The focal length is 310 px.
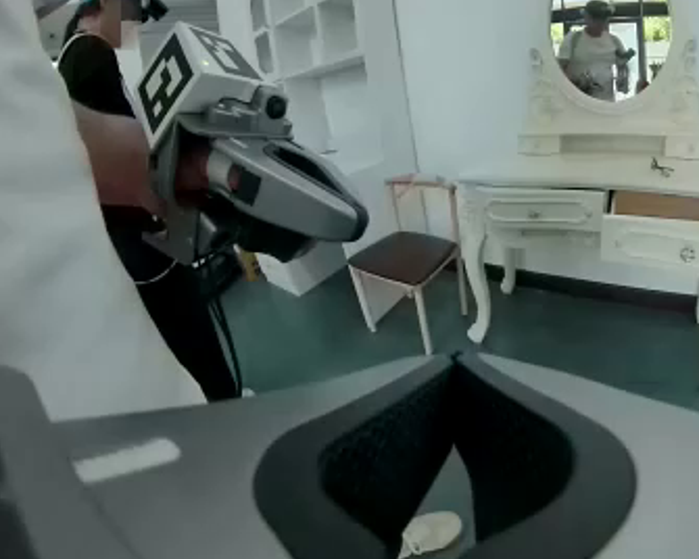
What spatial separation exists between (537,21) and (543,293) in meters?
1.299

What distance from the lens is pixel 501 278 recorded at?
1609 mm

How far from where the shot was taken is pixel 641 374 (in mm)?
858

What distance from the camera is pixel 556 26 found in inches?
28.94

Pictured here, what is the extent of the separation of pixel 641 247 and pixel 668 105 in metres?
0.666

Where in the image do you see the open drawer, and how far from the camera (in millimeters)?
(679, 209), 554 millimeters

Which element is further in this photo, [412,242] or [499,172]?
[412,242]

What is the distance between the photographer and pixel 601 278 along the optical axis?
1187 millimetres

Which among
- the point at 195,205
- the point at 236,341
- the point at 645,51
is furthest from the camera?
the point at 236,341

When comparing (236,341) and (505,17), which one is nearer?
(505,17)

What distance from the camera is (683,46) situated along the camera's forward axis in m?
0.439

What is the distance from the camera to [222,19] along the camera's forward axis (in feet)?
8.034

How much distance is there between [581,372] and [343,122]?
189.3 centimetres

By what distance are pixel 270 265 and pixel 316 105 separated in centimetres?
110.0

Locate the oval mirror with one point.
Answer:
(606, 26)

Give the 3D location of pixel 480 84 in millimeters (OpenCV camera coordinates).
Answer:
(527, -842, 1100)

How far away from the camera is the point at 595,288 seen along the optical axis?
122.2cm

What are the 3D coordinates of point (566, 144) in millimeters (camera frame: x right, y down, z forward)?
(791, -491, 903)

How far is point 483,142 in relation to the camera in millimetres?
1252
